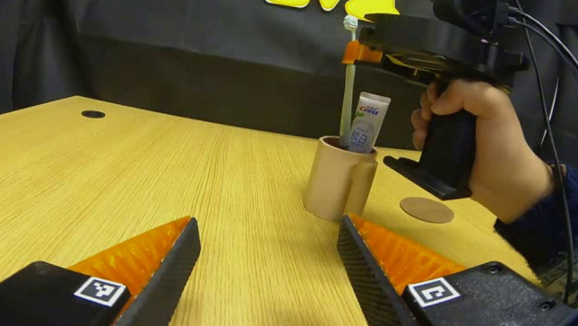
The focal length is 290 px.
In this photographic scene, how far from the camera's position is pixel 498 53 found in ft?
0.51

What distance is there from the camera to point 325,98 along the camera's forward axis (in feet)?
2.18

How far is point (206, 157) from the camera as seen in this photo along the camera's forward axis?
44.7 cm

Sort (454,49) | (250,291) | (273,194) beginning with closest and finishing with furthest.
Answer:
(454,49) → (250,291) → (273,194)

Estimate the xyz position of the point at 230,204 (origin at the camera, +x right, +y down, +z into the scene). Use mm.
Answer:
(-65, 55, 322)

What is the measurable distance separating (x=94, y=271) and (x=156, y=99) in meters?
0.64

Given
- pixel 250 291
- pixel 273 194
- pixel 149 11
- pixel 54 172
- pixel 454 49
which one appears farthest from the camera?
pixel 149 11

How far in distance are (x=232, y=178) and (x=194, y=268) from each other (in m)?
0.20

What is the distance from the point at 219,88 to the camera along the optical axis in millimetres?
631

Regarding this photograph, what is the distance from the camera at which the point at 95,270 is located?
88 millimetres

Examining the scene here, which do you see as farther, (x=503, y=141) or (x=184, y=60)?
(x=184, y=60)

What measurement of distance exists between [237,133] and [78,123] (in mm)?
343

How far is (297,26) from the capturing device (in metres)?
0.58

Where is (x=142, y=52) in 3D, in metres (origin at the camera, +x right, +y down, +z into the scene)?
(-0.350, -0.284, 0.570)

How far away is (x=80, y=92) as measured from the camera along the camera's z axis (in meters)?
0.60

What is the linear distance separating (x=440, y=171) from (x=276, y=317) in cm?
16.5

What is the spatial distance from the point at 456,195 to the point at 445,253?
152mm

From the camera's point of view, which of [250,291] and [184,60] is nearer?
[250,291]

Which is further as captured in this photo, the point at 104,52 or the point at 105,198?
the point at 104,52

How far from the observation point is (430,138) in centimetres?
20.3

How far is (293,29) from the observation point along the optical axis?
58.5 centimetres

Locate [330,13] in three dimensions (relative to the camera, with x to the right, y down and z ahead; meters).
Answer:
(0.102, -0.386, 0.578)

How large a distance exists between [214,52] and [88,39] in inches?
13.96
